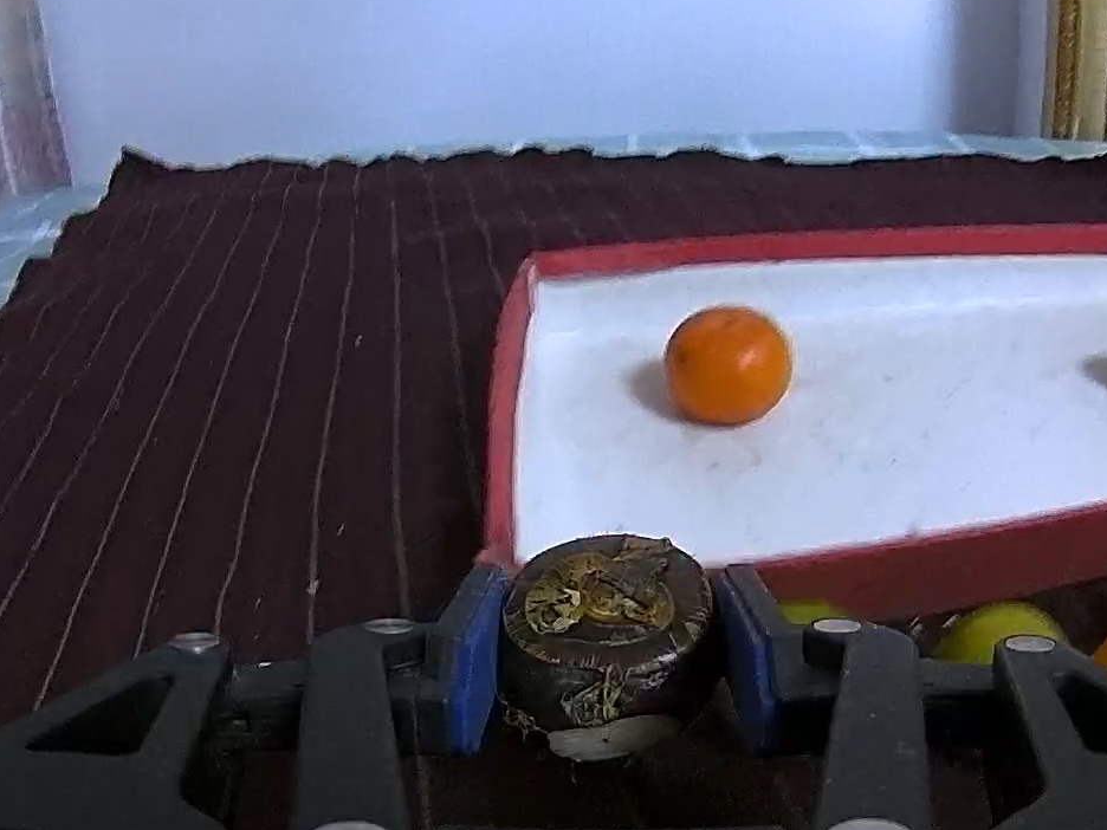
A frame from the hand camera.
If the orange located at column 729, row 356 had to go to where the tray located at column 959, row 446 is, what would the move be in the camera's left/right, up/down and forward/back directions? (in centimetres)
right by 7.8, down by 3.0, back by 0.7
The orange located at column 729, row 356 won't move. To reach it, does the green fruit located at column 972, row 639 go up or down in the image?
up
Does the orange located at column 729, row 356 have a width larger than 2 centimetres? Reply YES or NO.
YES
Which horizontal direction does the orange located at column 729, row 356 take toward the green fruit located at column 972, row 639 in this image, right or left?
right
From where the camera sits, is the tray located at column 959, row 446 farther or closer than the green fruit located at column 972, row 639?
farther
